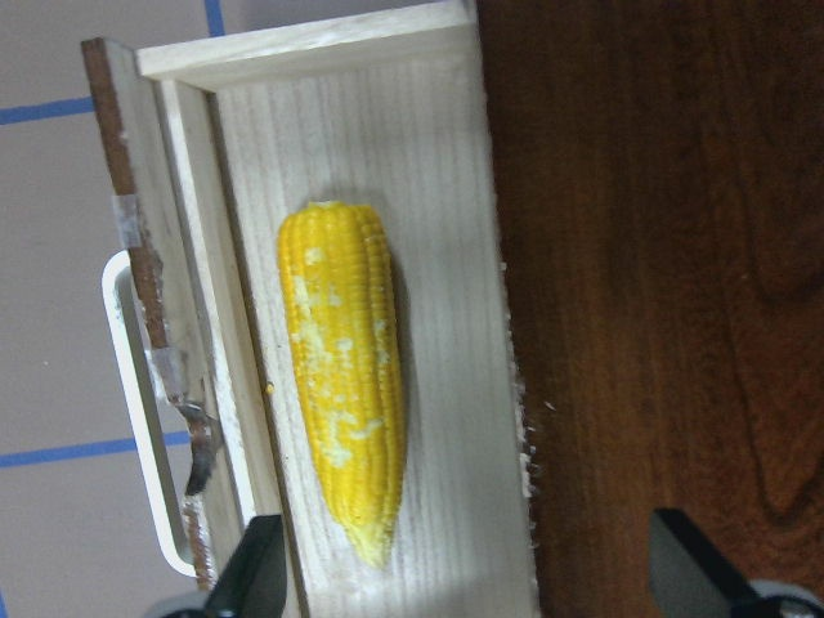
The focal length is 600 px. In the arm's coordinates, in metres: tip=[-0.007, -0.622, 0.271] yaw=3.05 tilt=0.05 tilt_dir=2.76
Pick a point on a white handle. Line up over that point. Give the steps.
White handle: pixel (119, 292)
Going straight down, the gripper lands at: (428, 385)
Gap right in the image: about -0.142 m
Gap up in the image: about 0.055 m
Image right, in the arm's axes = (cos(yaw), sin(yaw)) = (cos(3.05), sin(3.05)) = (-0.996, 0.091)
Image up, in the arm's axes = (-sin(yaw), cos(yaw)) = (-0.091, -0.996)
Move = gap right * image right + gap up * image up = -0.142 * (-0.996, 0.091) + 0.055 * (-0.091, -0.996) = (0.136, -0.068) m
New position = tip + move = (-0.007, -0.622) + (0.136, -0.068) = (0.129, -0.690) m
Length of the move = sqrt(0.136^2 + (-0.068)^2) = 0.152 m
Lined up before moving (within 0.02 m)? 0.152 >= 0.02, so no
